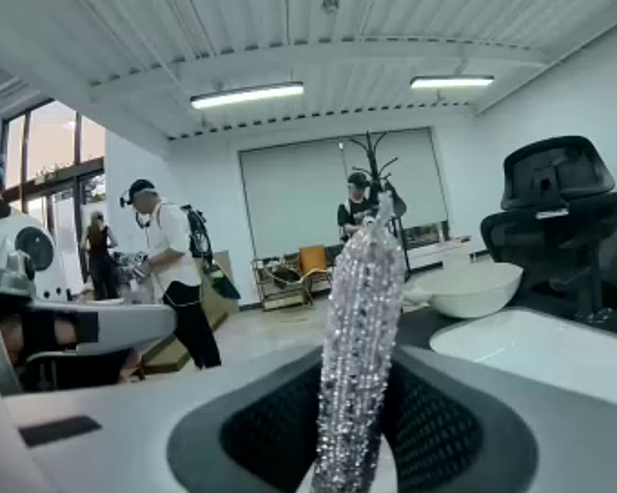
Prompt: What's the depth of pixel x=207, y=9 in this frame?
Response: 173 cm

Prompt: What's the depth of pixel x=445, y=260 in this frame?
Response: 385 cm

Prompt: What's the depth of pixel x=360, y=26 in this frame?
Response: 208 cm

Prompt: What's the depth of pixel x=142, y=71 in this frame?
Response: 235 cm

